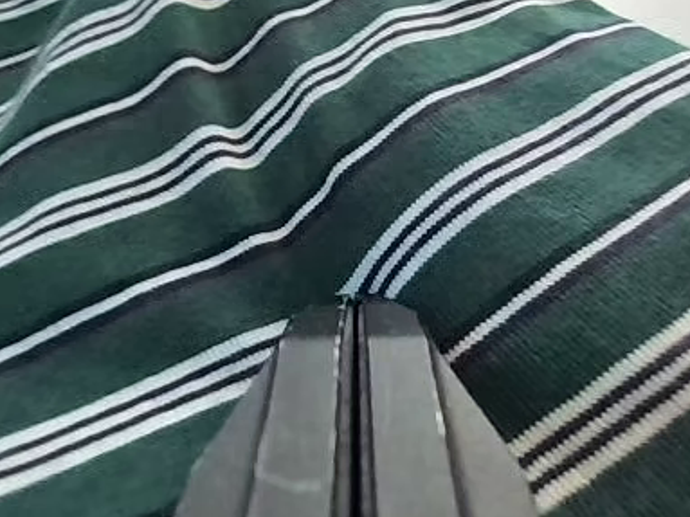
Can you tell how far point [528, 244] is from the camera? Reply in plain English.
Roughly 8.7 centimeters.

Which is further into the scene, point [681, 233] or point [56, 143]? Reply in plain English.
Point [56, 143].

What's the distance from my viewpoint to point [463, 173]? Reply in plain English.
Depth: 9.6 centimeters.

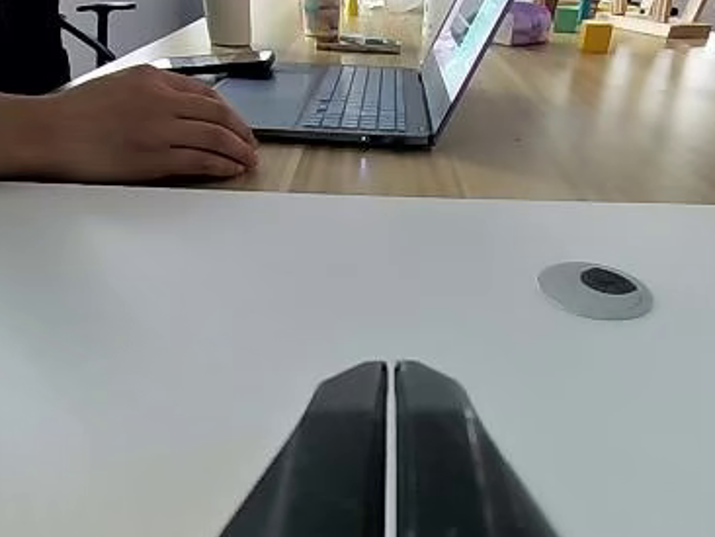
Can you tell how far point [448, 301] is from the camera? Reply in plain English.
Roughly 28.9 centimeters.

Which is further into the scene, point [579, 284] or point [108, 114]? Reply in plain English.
Point [108, 114].

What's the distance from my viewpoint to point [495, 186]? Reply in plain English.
Depth: 43.9 centimeters.

